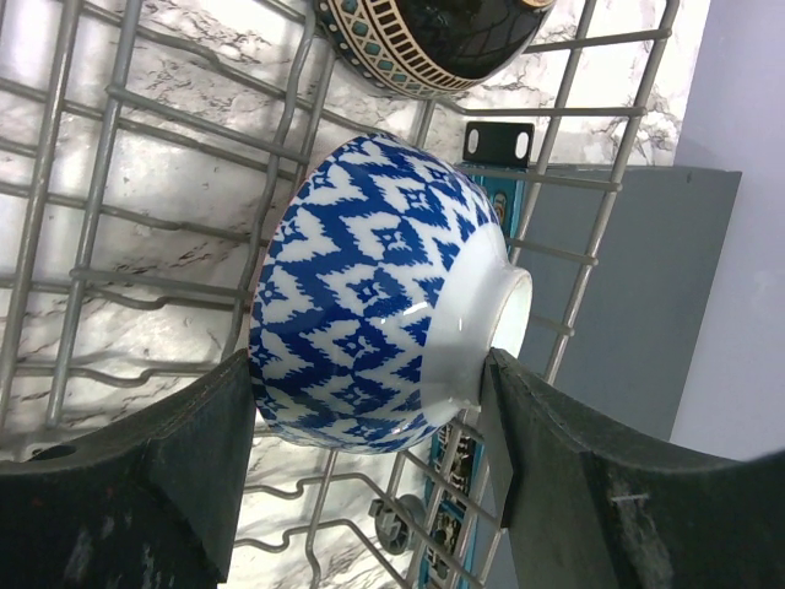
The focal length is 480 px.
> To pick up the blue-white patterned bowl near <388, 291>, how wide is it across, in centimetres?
7 centimetres
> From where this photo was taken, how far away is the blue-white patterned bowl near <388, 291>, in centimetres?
12 centimetres
